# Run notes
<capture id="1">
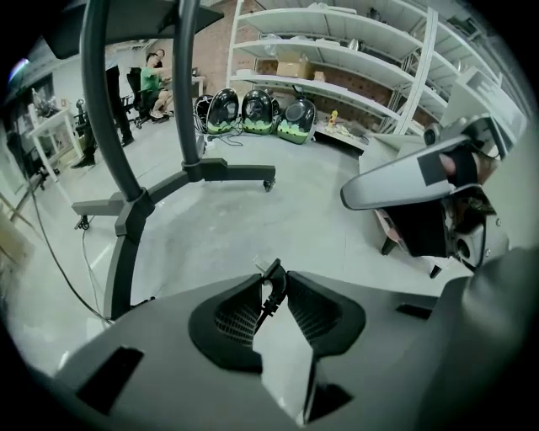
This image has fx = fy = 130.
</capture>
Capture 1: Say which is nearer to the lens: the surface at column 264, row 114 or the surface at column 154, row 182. The surface at column 154, row 182.
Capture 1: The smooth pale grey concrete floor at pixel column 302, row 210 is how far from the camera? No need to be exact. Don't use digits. Forty-eight centimetres.
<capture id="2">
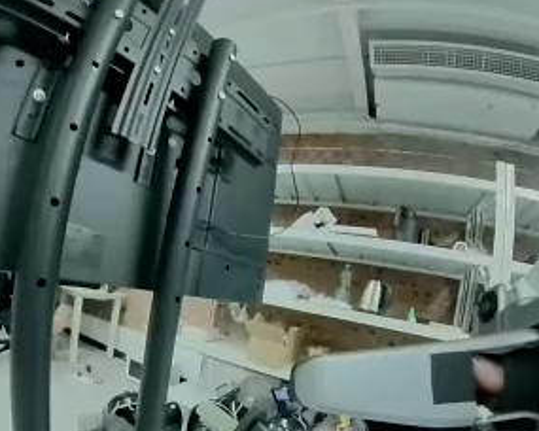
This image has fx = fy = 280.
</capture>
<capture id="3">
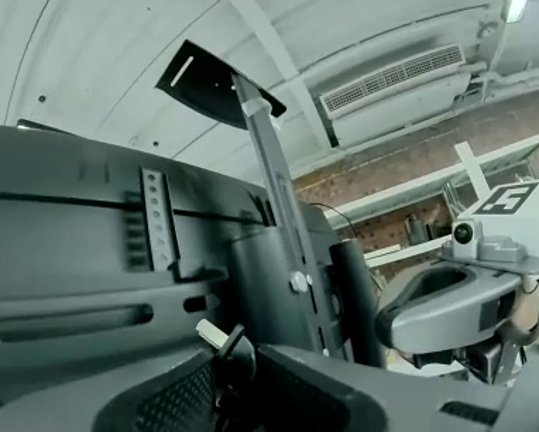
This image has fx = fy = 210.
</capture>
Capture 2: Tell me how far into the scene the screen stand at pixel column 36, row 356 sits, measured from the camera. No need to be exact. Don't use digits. Twenty-four centimetres.
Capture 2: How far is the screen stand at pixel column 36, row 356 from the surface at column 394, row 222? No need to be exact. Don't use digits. Two hundred thirty-two centimetres.
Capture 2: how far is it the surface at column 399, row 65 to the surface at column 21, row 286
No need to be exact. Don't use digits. Two hundred nineteen centimetres.
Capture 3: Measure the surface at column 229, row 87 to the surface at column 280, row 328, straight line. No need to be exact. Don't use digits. Forty-one centimetres.
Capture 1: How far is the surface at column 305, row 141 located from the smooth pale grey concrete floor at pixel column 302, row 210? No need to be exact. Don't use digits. Ninety-five centimetres.
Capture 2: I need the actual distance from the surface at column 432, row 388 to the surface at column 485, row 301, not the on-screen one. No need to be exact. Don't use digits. Nine centimetres.
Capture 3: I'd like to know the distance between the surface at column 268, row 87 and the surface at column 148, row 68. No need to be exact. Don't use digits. Eighty-eight centimetres.
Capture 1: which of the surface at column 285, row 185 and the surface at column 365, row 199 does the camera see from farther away The surface at column 285, row 185.
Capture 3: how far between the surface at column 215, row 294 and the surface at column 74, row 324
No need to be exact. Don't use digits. Nine centimetres.
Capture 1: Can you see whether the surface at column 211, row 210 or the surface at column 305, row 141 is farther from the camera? The surface at column 305, row 141.
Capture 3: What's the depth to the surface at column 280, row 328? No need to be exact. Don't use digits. Twelve centimetres.
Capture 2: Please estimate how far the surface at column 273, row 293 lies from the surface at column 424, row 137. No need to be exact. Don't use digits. One hundred eighty-one centimetres.
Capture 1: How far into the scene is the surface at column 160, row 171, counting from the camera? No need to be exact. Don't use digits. Fifty-three centimetres.
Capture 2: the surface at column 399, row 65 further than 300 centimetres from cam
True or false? False.
